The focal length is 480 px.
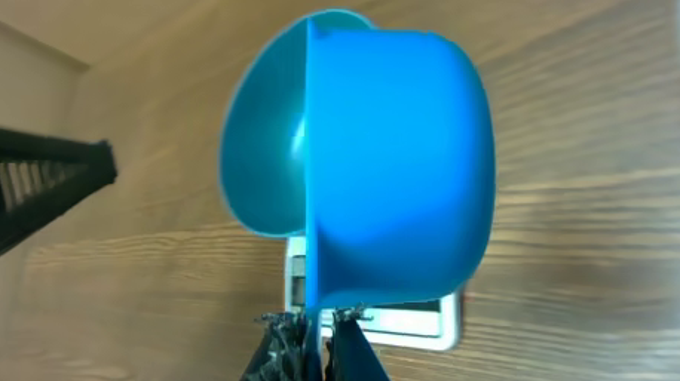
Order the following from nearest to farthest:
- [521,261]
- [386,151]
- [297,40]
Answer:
1. [386,151]
2. [521,261]
3. [297,40]

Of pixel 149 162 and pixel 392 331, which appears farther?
pixel 149 162

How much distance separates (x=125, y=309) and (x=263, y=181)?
33.5cm

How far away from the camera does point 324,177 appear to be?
3.46 inches

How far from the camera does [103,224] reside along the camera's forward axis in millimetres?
712

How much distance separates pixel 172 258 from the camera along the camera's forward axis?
1.861 ft

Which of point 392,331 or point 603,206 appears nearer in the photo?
point 603,206

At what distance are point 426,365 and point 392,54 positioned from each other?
28.3 cm

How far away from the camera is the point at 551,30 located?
34.1 cm

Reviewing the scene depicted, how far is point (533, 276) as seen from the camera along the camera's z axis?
1.005 feet

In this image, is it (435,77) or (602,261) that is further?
(602,261)

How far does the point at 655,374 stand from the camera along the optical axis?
0.256 meters

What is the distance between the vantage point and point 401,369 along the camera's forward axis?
346 millimetres

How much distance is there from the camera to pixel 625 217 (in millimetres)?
282

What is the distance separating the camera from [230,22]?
635 mm

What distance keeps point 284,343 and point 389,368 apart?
0.972 ft

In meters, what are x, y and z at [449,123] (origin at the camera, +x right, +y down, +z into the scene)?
(0.021, -0.013, 0.092)

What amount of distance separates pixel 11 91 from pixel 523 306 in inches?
37.26

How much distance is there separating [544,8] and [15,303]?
94.4 centimetres

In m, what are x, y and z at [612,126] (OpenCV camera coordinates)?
(0.168, -0.040, 0.299)

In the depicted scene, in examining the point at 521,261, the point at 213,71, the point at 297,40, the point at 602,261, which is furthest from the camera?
the point at 213,71

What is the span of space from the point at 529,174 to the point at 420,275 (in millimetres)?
255

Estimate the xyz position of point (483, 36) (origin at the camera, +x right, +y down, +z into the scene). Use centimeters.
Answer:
(11.3, -12.2, 37.6)
